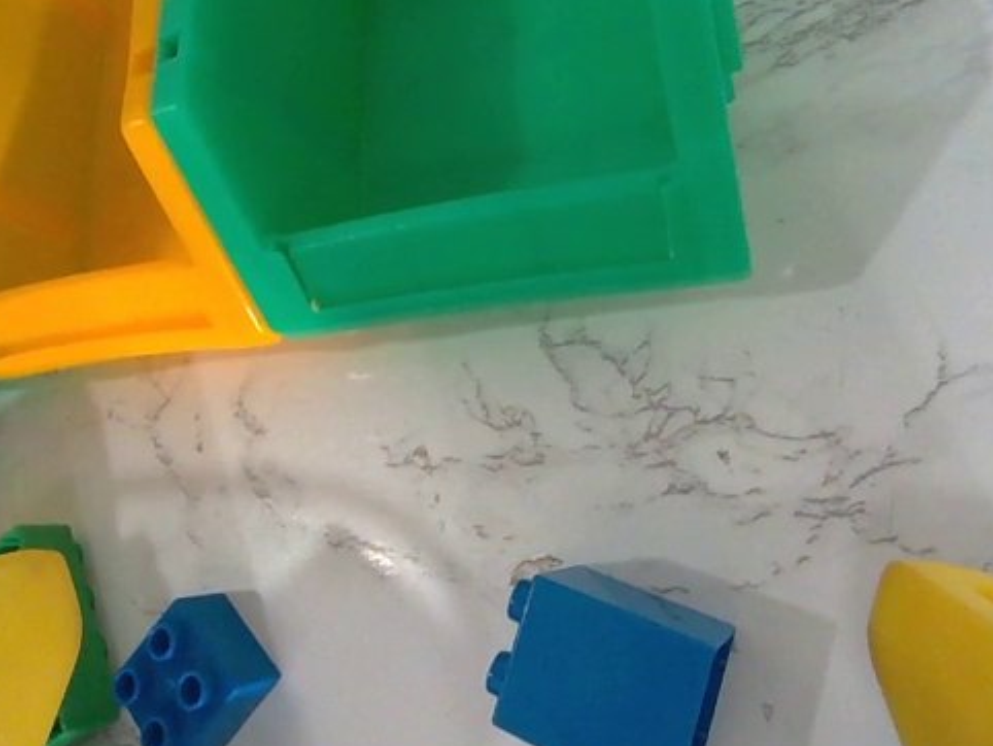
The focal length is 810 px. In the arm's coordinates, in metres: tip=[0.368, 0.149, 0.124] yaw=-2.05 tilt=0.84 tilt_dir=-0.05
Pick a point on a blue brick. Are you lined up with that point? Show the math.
Blue brick: at (614, 679)
Spot straight below the gripper: (676, 577)
Gap right in the picture ≈ -0.006 m
Gap up in the picture ≈ -0.018 m
Picture right, in the arm's axes = (cos(yaw), sin(yaw)) = (cos(-2.05), sin(-2.05)) = (-0.461, -0.887)
Picture up, in the arm's axes = (-sin(yaw), cos(yaw)) = (0.887, -0.461)
Move = gap right × picture right + gap up × picture up = -0.006 × (-0.461, -0.887) + (-0.018) × (0.887, -0.461) = (-0.013, 0.014) m
Goal = tip + move = (0.368, 0.149) + (-0.013, 0.014) = (0.355, 0.163) m
Length of the move = √((-0.013)² + 0.014²) = 0.019 m
Lined up (within 0.02 m)? 0.019 < 0.02, so yes
